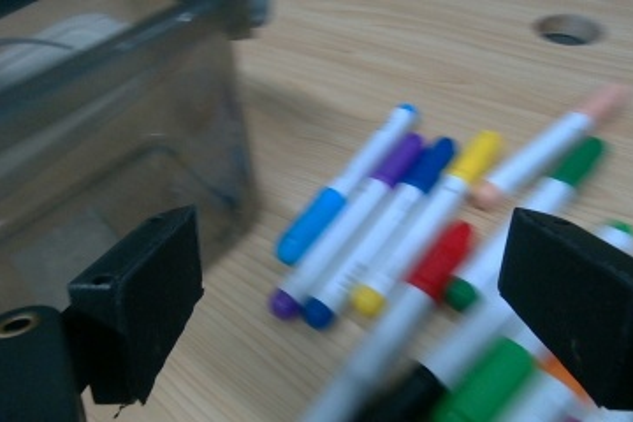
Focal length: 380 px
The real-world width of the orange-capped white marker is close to 1.7cm.
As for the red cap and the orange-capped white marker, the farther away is the orange-capped white marker.
